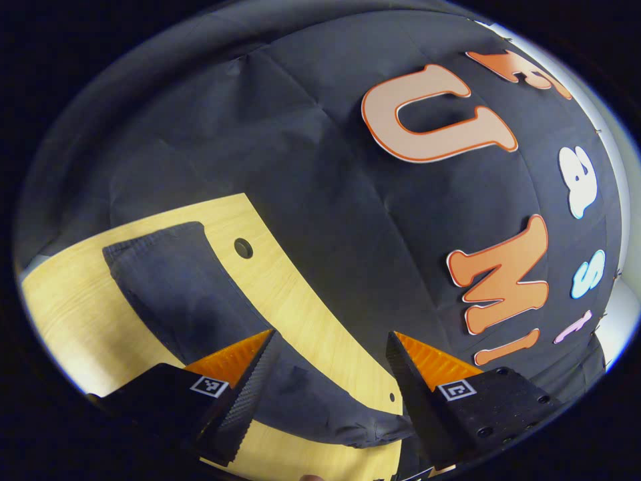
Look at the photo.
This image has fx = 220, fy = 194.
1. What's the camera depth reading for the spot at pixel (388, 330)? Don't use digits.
Sixty-one centimetres
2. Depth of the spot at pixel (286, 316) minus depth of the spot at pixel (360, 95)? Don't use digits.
Thirteen centimetres
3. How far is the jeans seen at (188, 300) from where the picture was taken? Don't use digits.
Twenty-nine centimetres
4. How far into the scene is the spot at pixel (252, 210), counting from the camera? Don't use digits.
Sixty-two centimetres
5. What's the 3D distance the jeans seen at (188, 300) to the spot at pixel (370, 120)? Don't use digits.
Fifty-two centimetres
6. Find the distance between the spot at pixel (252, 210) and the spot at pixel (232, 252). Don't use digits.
Twenty-one centimetres
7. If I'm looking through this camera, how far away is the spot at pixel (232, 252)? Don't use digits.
Forty-six centimetres
